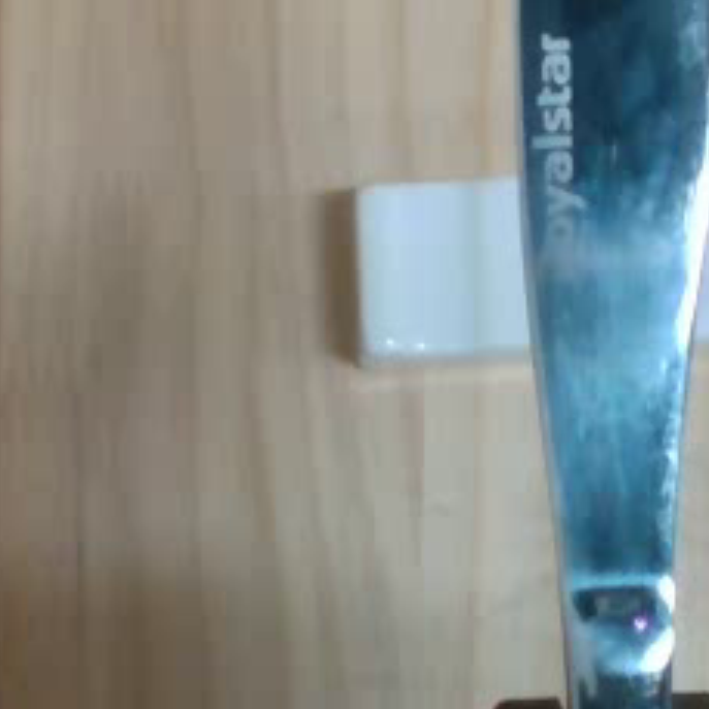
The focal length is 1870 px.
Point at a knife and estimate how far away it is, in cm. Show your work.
Location: (617, 20)
Edge pixels: (533, 319), (691, 316)
Size in pixels = √((691 − 533)² + (319 − 316)²) = 158 px
Actual size ≈ 1.5 cm
Depth = focal length × actual size / size in pixels = 1870 × 1.5 / 158 = 17.8 cm
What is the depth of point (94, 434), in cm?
34.1
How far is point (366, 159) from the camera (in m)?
0.338
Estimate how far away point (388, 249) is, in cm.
32.3
